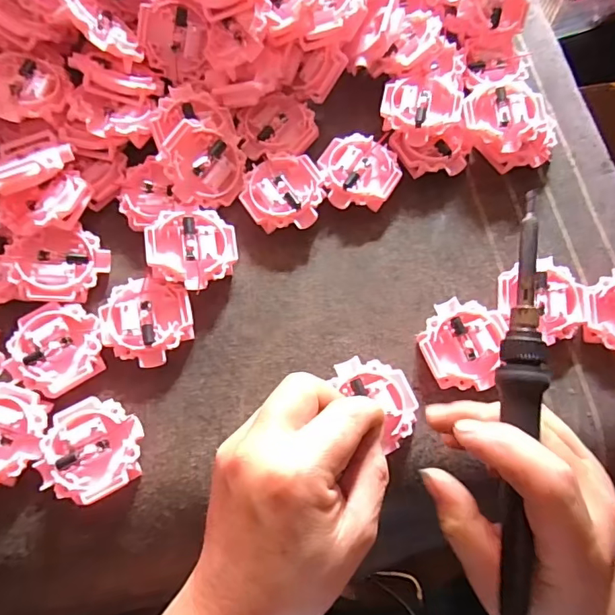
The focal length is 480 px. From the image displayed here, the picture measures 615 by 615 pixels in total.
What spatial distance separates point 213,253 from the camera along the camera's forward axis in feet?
0.979

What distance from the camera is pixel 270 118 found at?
33.7 centimetres

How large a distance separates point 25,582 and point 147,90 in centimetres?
30.4

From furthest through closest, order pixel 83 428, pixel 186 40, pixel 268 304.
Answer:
pixel 186 40 → pixel 268 304 → pixel 83 428

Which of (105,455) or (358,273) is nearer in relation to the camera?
(105,455)

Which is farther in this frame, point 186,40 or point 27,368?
point 186,40

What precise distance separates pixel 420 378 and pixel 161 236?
0.586 ft

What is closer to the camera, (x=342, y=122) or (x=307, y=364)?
(x=307, y=364)

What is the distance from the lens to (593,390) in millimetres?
274

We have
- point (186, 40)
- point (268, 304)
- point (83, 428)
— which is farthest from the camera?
point (186, 40)

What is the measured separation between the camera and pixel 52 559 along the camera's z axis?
0.267m

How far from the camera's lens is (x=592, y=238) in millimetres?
309

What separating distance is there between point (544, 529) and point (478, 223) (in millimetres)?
201

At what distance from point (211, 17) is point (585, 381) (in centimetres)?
32.7

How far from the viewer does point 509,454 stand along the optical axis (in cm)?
18.4

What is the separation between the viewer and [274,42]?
1.074 feet

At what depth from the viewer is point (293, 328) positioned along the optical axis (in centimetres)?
29.8

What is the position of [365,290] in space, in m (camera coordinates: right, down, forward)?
(0.037, -0.011, 0.305)

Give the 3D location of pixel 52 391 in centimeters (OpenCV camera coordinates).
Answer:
(-14.4, 4.8, 28.1)

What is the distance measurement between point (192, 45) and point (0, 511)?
31.1 cm

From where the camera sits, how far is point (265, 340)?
0.297m

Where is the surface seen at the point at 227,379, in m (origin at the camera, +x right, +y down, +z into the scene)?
(-0.048, 0.043, 0.291)

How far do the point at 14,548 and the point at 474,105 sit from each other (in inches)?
15.07
